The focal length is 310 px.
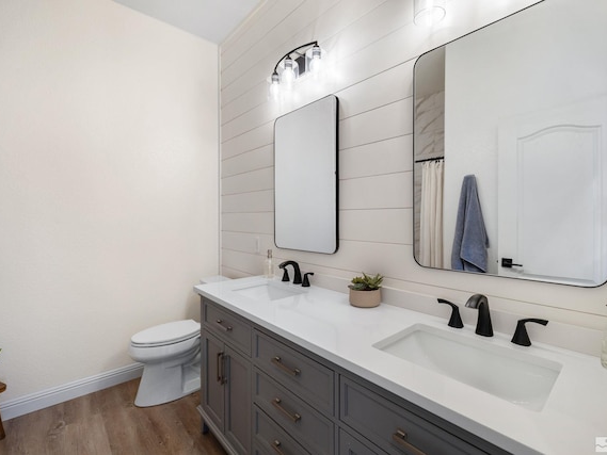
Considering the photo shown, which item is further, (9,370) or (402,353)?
(9,370)

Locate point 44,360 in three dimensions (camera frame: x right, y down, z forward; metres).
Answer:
(-1.75, 0.91, 2.18)

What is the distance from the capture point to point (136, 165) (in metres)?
2.51

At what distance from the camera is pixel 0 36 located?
79.6 inches

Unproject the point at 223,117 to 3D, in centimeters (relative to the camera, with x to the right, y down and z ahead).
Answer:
(-72, -100, 286)

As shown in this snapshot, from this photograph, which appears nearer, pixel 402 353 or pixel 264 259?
pixel 402 353

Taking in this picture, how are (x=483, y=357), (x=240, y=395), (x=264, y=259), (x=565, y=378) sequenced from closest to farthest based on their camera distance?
(x=565, y=378) → (x=483, y=357) → (x=240, y=395) → (x=264, y=259)

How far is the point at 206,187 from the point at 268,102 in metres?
1.03

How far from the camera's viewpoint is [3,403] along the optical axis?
80.6 inches

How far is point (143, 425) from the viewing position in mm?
1959

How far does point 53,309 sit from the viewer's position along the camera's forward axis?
2216 mm

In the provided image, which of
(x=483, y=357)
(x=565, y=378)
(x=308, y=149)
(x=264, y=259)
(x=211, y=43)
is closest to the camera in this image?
(x=565, y=378)

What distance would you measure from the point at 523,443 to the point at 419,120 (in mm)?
1117

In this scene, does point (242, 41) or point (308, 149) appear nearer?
point (308, 149)

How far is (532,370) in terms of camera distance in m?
0.86

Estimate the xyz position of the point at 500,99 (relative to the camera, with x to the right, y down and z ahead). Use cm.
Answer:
(69, -45, 104)

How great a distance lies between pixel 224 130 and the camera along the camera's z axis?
284 centimetres

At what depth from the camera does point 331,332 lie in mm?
1076

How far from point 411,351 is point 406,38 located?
1.29 metres

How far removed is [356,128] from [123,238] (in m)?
1.98

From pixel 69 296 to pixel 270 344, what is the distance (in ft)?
6.01

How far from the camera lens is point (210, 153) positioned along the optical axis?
9.44 ft

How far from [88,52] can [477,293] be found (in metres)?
2.91
